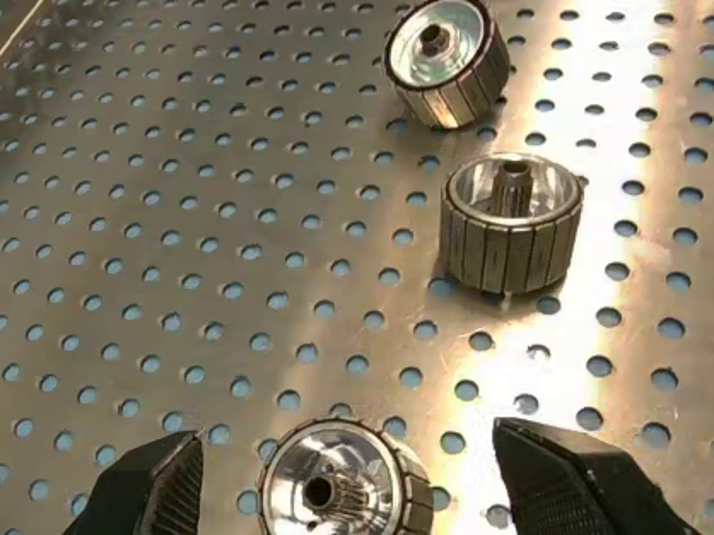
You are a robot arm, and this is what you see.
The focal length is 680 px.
Q1. What distance is the metal roller at pixel (513, 205) from the camera at?
A1. 6.9 inches from the camera.

Q2. Looking at the picture, what's the actual width of the metal roller at pixel (513, 205)?
A2. It's about 1.3 inches across.

